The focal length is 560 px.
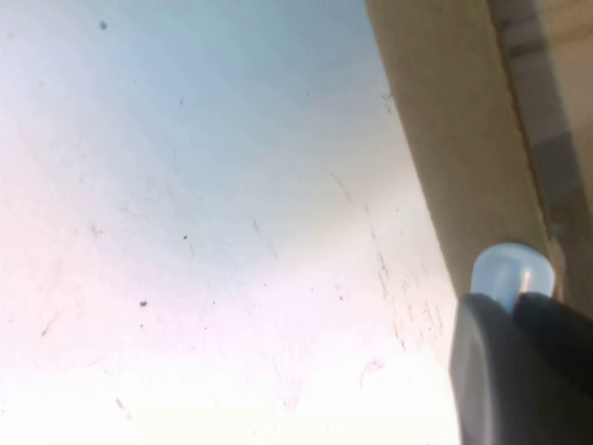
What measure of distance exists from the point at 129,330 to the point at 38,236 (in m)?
0.058

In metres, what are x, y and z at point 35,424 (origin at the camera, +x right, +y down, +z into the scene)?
(-0.104, 0.080, 0.232)

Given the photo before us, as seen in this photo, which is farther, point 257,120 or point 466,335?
point 257,120

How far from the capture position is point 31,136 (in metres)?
0.233

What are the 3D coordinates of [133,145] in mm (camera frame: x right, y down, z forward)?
(-72, -39, 262)

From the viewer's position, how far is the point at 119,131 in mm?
258

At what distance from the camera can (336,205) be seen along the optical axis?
1.135 ft

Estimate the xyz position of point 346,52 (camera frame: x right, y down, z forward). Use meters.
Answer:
(0.036, -0.111, 0.354)

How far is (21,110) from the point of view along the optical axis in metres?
0.232

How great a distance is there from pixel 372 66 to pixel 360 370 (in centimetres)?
19.8

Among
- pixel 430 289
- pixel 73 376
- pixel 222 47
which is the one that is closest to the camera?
pixel 73 376

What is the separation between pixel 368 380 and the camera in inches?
14.23

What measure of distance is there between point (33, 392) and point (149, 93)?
5.60 inches

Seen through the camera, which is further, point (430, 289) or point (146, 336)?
point (430, 289)

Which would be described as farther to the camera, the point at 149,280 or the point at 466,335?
the point at 149,280

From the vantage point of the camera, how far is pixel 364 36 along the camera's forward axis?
14.37 inches

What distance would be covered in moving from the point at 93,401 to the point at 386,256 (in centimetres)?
20.7

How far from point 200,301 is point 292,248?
0.218 ft

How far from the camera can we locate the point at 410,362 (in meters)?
0.389

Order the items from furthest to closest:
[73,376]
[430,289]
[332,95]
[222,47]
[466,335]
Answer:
[430,289]
[332,95]
[222,47]
[73,376]
[466,335]

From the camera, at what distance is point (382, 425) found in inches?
14.52

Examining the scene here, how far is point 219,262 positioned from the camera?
29.0 cm

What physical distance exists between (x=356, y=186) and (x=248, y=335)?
0.394 feet
